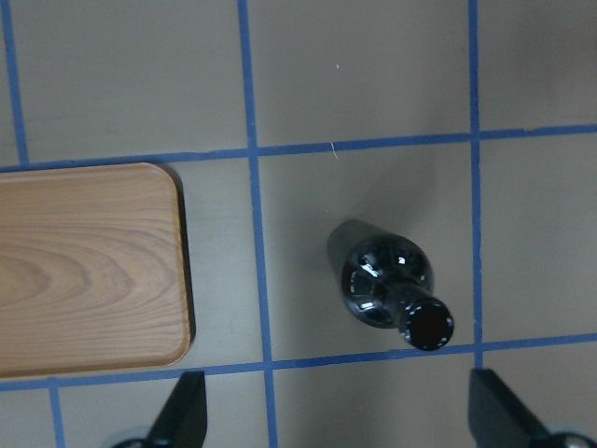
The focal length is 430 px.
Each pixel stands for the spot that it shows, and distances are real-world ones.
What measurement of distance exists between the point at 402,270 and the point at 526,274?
0.254m

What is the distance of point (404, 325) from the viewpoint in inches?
9.41

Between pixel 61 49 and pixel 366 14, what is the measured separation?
320mm

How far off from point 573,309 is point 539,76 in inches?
10.49

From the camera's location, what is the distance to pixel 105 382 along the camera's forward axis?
485mm

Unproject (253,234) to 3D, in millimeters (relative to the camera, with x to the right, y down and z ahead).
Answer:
(-54, 13, 474)

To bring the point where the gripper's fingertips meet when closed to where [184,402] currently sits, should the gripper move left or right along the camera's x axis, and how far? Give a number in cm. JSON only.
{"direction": "left", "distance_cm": 4.6}

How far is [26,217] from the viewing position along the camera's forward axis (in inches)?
18.17

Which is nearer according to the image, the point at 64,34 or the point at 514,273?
the point at 64,34

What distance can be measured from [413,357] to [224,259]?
24.3cm

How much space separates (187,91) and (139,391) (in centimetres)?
33.7

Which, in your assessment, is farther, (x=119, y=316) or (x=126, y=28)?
(x=119, y=316)

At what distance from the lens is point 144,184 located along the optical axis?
1.514ft

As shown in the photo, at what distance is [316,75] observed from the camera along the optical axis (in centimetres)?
45.8

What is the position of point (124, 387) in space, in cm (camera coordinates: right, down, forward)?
(-20.1, 18.6, 48.7)

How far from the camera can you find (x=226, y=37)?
1.480 feet

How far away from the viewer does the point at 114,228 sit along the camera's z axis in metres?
0.466

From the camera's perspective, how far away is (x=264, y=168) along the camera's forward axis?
1.531 ft

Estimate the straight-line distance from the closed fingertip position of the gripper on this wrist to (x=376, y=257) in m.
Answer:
0.175

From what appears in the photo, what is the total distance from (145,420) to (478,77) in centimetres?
53.2

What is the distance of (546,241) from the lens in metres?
0.487

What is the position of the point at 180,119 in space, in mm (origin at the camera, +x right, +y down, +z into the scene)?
(-130, -110, 458)

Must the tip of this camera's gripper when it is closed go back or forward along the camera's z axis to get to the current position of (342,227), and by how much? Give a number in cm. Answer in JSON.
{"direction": "forward", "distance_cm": 31.6}

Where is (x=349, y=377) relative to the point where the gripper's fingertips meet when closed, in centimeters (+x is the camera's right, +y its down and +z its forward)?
(4.2, 11.9, 33.5)
